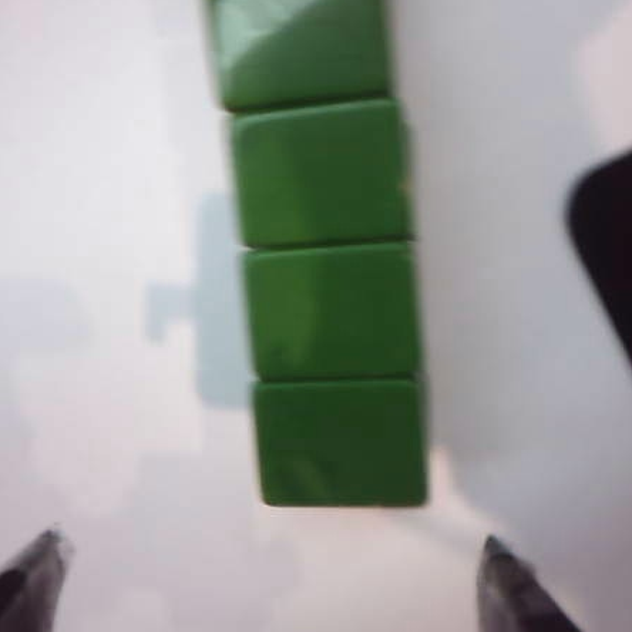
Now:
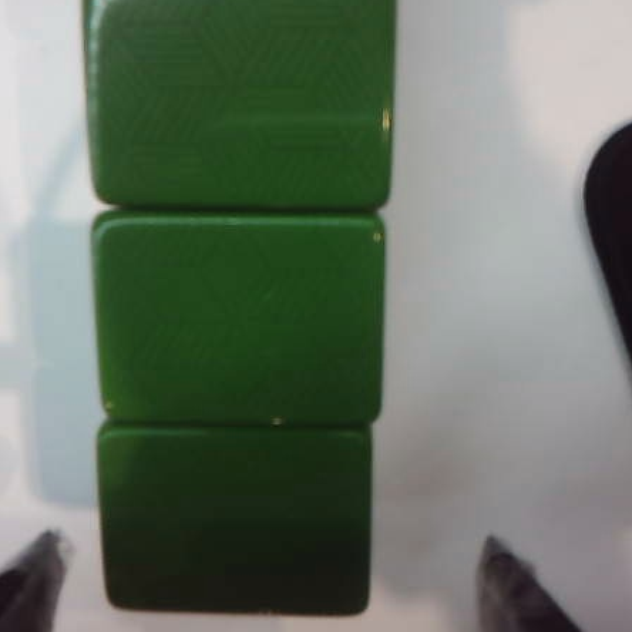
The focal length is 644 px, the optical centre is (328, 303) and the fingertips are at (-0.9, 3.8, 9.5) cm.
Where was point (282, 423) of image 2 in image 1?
[359, 375]
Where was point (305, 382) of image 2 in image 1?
[370, 348]
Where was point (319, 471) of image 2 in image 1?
[385, 407]
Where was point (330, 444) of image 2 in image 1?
[391, 388]
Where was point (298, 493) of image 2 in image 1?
[373, 421]
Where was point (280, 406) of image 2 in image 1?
[357, 364]
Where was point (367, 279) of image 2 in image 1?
[402, 282]
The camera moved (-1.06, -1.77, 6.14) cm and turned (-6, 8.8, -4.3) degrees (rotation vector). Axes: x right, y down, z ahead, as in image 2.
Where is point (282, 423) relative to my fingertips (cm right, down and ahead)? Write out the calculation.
Match in image 1: (359, 375)
Lens distortion: small
Corrected for the turn = (359, 375) rotated by (6, -8.8, 4.3) degrees = (257, 306)
Shift in y = 306 - 423 = -117 px
Pixels from centre = 306 - 303 = 3 px
Depth = (focal length × move down - pixels from centre × move ahead) / shift = (644 × (-1.77) - 3 × 6.14) / (-117) = (-1139.88 - 18.42) / (-117) = -1158.3 / (-117) = 9.9 cm
Right of the camera = (x - centre x) × depth / focal length = (282 - 328) × 9.9 / 644 = -0.7 cm
Down from the camera = (y - centre y) × depth / focal length = (423 - 303) × 9.9 / 644 = 1.8 cm
From the fingertips = (right, down, depth) - fingertips = (-0.7, 1.8, 9.9) - (-0.9, 3.8, 9.5) = (0.2, -2.0, 0.4) cm
If I closed now, would that point be between the fingertips? maybe
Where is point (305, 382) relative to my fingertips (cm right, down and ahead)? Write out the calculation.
Match in image 1: (370, 348)
Lens distortion: small
Corrected for the turn = (370, 348) rotated by (6, -8.8, 4.3) degrees = (270, 280)
Shift in y = 280 - 382 = -102 px
Pixels from centre = 280 - 303 = -23 px
Depth = (focal length × move down - pixels from centre × move ahead) / shift = (644 × (-1.77) - (-23) × 6.14) / (-102) = (-1139.88 - (-141.22)) / (-102) = -998.66 / (-102) = 9.8 cm
Right of the camera = (x - centre x) × depth / focal length = (305 - 328) × 9.8 / 644 = -0.4 cm
Down from the camera = (y - centre y) × depth / focal length = (382 - 303) × 9.8 / 644 = 1.2 cm
From the fingertips = (right, down, depth) - fingertips = (-0.4, 1.2, 9.8) - (-0.9, 3.8, 9.5) = (0.5, -2.6, 0.3) cm
If I closed now, would that point be between the fingertips? no
